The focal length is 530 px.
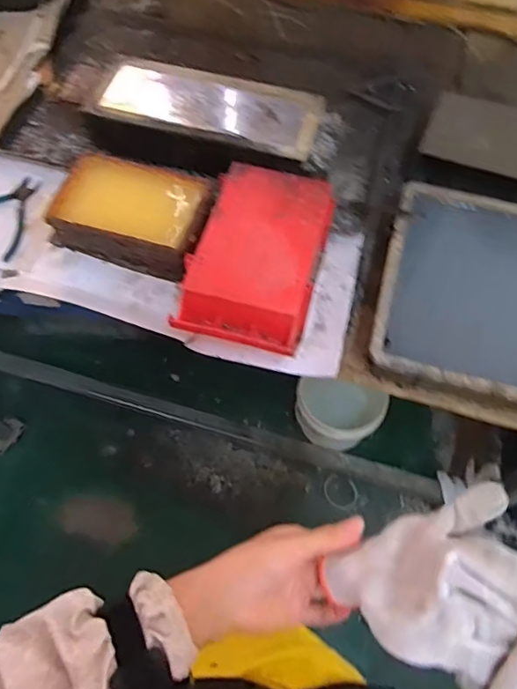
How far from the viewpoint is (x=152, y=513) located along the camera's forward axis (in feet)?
4.63

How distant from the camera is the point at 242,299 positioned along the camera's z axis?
0.60 meters

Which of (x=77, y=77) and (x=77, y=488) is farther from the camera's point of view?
(x=77, y=488)

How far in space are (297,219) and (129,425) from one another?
3.385 feet

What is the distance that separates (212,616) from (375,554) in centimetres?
12.5

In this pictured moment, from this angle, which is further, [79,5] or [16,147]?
[79,5]

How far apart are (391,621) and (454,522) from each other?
81 millimetres

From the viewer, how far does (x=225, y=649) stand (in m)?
0.46

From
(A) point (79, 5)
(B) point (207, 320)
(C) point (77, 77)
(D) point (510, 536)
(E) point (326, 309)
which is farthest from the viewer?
(D) point (510, 536)

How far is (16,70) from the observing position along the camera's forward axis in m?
0.93

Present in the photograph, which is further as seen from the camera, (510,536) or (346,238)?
(510,536)

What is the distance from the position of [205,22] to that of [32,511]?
1.28 meters

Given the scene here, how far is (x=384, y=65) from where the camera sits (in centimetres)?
96.7

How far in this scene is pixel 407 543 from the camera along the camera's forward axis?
38.8 cm

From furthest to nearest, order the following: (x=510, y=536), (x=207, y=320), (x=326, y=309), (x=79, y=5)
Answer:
(x=510, y=536)
(x=79, y=5)
(x=326, y=309)
(x=207, y=320)

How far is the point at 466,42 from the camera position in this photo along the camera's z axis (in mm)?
1002

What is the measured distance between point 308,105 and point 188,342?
0.41m

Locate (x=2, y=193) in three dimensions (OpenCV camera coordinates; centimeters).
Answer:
(-39.5, -23.4, 80.9)

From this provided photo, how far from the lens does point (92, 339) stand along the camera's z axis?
5.077 ft

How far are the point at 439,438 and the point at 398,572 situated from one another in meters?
1.19

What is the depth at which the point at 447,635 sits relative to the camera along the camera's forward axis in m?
0.32

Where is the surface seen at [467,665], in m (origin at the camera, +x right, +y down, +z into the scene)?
(0.124, 0.190, 0.318)

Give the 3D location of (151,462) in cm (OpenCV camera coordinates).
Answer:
(-29.1, 31.7, 145.1)
